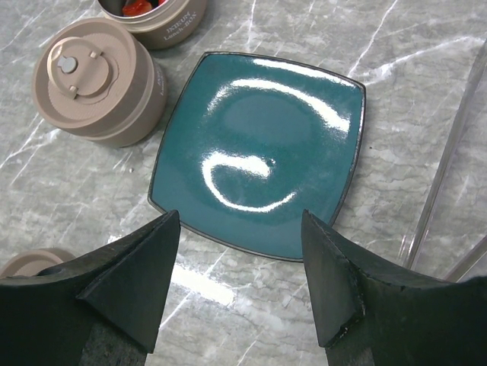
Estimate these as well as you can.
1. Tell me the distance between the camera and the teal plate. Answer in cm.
That's 29.0 cm.
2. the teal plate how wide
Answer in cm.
18.6 cm wide.
